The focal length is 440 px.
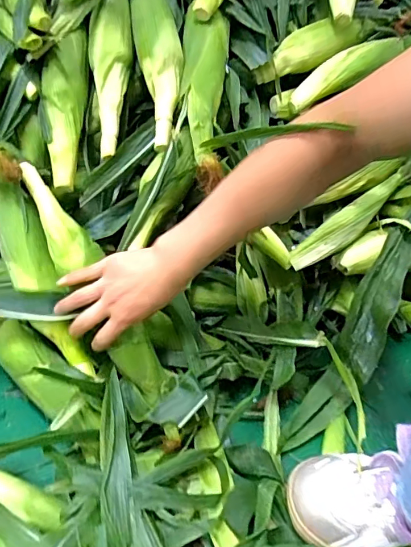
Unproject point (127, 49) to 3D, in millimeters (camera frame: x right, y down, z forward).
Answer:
(-103, -294, 556)

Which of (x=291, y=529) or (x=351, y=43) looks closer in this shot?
(x=291, y=529)

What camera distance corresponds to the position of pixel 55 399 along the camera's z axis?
0.502m

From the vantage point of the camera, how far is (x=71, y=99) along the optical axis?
0.535 m

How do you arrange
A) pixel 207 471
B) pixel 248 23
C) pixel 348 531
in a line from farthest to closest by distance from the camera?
pixel 248 23, pixel 207 471, pixel 348 531

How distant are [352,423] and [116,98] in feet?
1.603

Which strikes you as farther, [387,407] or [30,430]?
[387,407]

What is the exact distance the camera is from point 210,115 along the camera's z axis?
50.5 cm

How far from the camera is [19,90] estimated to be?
0.537 meters

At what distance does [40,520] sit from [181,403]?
0.588 ft

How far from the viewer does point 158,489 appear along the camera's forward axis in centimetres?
46.0

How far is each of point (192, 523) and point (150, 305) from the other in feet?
0.711

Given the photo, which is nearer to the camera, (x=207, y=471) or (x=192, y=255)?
(x=192, y=255)

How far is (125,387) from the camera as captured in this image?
0.538 m

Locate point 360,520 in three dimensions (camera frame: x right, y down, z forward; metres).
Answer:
(0.146, 0.232, 0.445)

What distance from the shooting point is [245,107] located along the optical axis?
1.934ft

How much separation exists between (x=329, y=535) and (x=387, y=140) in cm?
37.2

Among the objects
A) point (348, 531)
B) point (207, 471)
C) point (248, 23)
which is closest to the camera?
point (348, 531)

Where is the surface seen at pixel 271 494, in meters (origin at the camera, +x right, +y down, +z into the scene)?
(0.064, 0.218, 0.459)

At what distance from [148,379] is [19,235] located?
0.772 ft

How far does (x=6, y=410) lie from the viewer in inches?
22.21

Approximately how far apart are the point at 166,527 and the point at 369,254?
1.321ft

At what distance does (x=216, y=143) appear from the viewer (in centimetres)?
46.0
